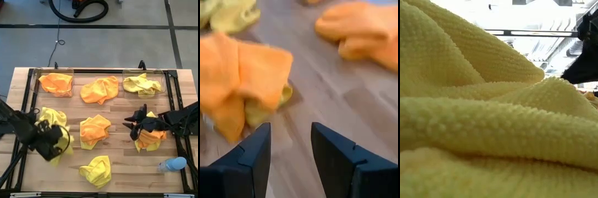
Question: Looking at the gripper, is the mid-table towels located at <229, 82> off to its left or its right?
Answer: The answer is left.

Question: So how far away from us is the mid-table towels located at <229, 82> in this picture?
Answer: Roughly 209 millimeters from the viewpoint.

